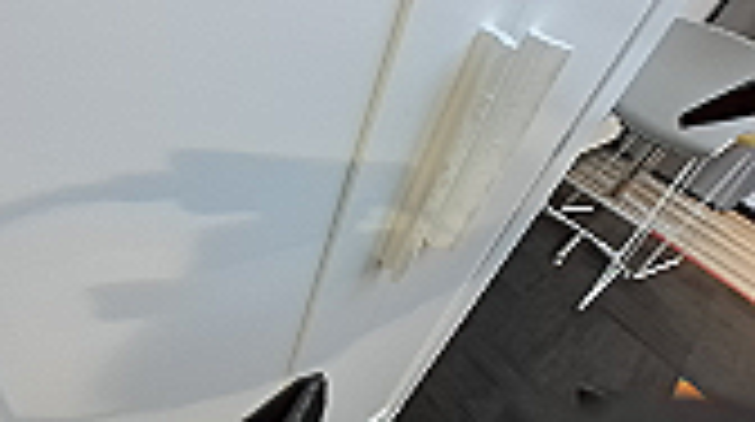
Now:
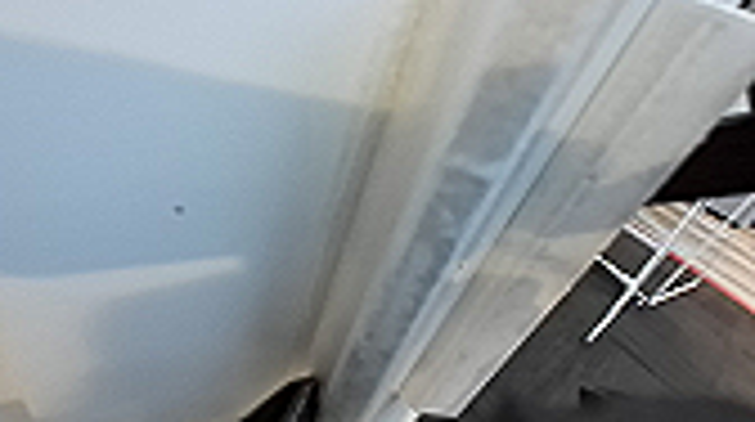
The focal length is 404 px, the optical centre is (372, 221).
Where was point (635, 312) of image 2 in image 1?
[622, 285]
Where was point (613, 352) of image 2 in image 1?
[601, 318]
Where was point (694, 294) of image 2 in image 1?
[676, 271]
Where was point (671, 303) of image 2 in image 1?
[655, 278]
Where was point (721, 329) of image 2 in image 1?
[698, 300]
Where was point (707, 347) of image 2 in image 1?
[685, 315]
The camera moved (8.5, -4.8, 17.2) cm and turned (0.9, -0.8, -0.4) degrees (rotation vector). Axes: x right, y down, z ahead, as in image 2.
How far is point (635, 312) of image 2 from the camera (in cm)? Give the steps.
Same point in image 1: (622, 285)
Lens distortion: small
Corrected for the turn = (622, 285) rotated by (-0.9, 0.8, 0.4) degrees = (630, 294)
Parallax in y = 294 - 312 = -18 px
Pixels from centre = 294 - 221 = 73 px
Depth = (focal length · move down - pixels from centre · move ahead) / parallax = (404 · (-4.8) - 73 · 17.2) / (-18) = (-1939.2 - 1255.6) / (-18) = -3194.8 / (-18) = 177.5 cm
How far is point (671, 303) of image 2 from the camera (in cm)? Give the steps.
Same point in image 1: (655, 278)
Lens distortion: small
Corrected for the turn = (655, 278) rotated by (-0.9, 0.8, 0.4) degrees = (664, 287)
Parallax in y = 287 - 303 = -16 px
Pixels from centre = 287 - 221 = 66 px
Depth = (focal length · move down - pixels from centre · move ahead) / parallax = (404 · (-4.8) - 66 · 17.2) / (-16) = (-1939.2 - 1135.2) / (-16) = -3074.4 / (-16) = 192.2 cm
